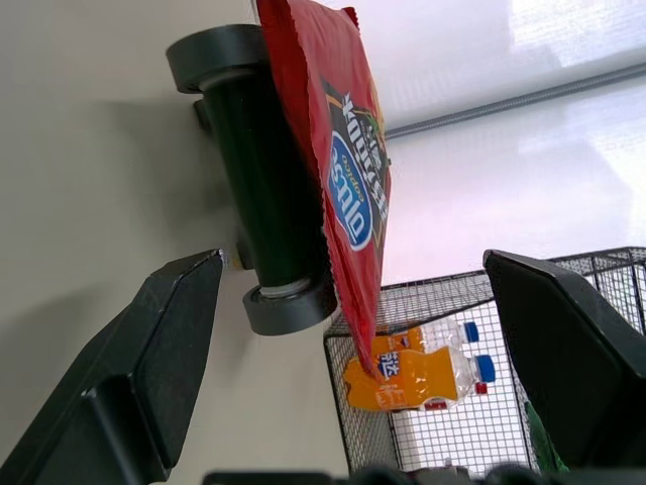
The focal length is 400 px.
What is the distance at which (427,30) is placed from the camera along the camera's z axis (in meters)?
0.778

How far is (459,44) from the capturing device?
778mm

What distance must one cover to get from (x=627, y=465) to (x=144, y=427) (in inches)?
3.03

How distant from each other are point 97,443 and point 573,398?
79 mm

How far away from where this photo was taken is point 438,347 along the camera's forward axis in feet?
1.427

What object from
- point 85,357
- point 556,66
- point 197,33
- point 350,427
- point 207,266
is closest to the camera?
point 85,357

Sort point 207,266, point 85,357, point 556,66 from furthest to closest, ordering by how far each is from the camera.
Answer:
point 556,66 → point 207,266 → point 85,357

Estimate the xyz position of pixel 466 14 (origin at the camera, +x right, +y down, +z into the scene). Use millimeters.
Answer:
(276, -437, 757)

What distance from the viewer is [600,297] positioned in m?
0.073

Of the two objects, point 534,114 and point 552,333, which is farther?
point 534,114

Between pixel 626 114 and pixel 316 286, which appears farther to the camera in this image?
pixel 626 114

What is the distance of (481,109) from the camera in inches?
31.73

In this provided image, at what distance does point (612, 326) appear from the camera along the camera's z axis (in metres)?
0.066

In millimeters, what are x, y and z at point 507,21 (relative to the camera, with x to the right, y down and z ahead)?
(352, -421, 753)

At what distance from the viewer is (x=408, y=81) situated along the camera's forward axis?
0.817 metres

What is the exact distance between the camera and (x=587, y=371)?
0.219 ft

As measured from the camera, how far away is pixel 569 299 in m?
0.073

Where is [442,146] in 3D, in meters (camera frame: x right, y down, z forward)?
(0.255, -0.204, 0.847)

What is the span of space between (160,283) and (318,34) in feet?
0.343

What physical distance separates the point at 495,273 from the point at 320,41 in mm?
96

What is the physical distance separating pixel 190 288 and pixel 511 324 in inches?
2.90

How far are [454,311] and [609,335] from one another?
324 mm

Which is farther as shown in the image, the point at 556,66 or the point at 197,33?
the point at 556,66
